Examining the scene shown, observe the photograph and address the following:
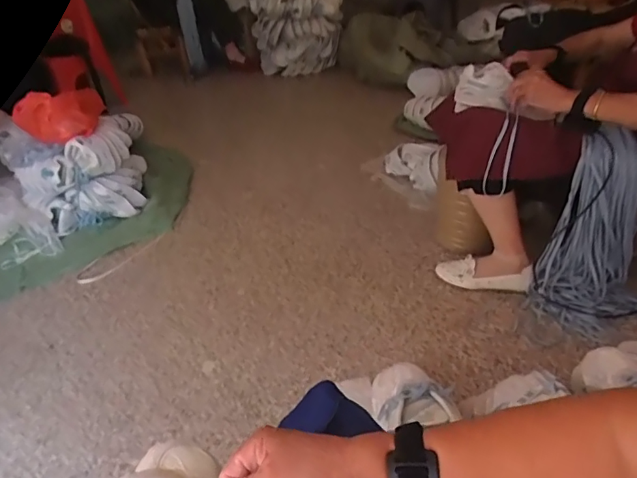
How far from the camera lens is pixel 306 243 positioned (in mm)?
1403

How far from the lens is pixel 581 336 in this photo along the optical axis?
1052 millimetres

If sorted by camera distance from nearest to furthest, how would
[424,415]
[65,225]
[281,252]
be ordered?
[424,415] → [281,252] → [65,225]

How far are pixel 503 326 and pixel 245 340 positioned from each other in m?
0.602

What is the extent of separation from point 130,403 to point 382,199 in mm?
973

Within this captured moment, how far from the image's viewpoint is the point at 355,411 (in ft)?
1.619

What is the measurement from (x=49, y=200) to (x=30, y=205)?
68mm

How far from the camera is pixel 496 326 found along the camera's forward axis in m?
1.091

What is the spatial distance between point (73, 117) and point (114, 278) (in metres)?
0.481

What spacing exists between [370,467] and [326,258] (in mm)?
1010

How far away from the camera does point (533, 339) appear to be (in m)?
1.054

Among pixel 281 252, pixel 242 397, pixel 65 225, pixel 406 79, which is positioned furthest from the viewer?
pixel 406 79

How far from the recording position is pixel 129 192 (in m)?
1.580

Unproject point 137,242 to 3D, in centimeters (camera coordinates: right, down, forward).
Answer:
(-57.3, 1.2, 151.2)

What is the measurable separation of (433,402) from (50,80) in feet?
6.397

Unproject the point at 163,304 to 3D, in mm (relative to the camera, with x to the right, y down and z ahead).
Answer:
(-409, 172, 1261)

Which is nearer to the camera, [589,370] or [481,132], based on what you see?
[589,370]

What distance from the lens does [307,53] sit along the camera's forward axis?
2709 millimetres

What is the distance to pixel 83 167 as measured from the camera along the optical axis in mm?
1466

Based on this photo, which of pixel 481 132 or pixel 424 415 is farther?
pixel 481 132

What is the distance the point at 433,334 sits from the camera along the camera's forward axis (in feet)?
3.617

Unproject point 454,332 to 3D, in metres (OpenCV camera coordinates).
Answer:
(0.314, 0.215, 1.098)

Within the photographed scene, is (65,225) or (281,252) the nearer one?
(281,252)
